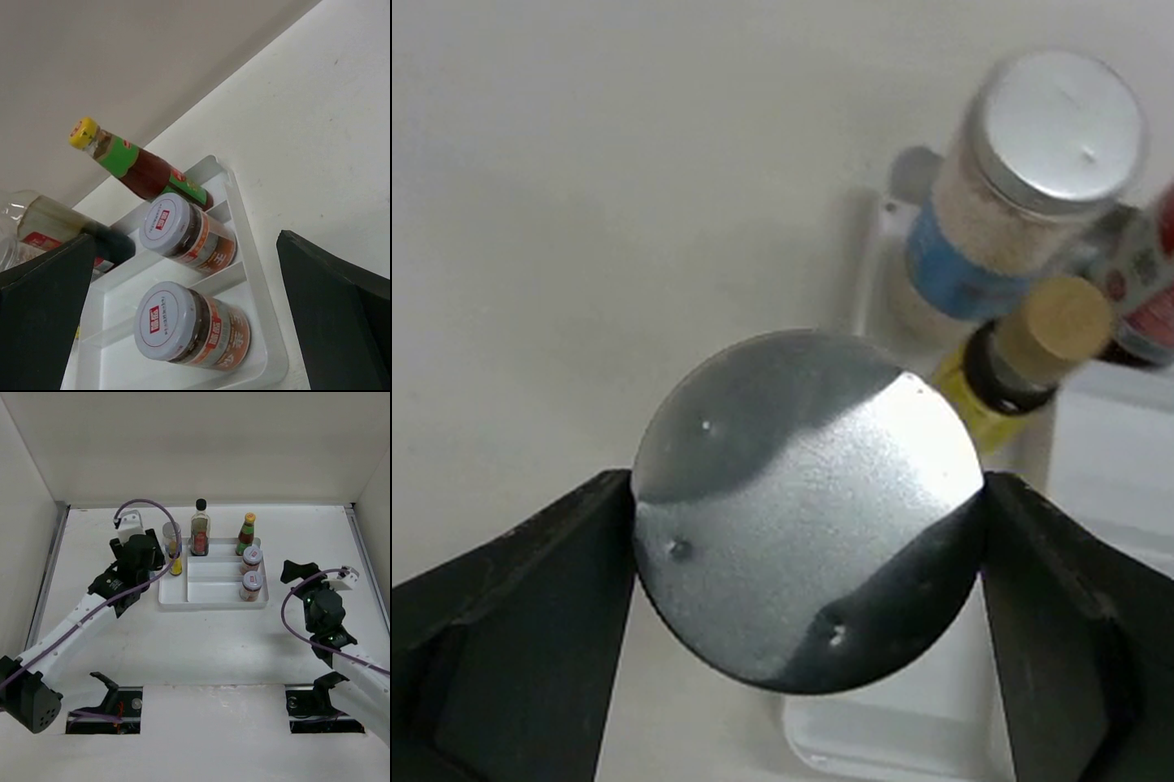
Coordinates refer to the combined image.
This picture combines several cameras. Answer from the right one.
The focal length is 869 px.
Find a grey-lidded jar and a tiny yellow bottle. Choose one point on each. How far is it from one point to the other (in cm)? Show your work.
Grey-lidded jar: at (808, 507), depth: about 12.9 cm
Tiny yellow bottle: at (1020, 351), depth: about 26.5 cm
Offset across the image: about 6.7 cm
Depth offset = 26.5 - 12.9 = 13.6 cm
Distance = sqrt(offset across the image^2 + depth offset^2) = sqrt(6.7^2 + 13.6^2) = 15.2 cm
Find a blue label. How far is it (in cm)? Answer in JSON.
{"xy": [956, 270], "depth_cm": 33.7}
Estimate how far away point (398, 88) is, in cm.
41.3
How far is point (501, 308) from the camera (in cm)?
39.1
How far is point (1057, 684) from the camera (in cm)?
10.0
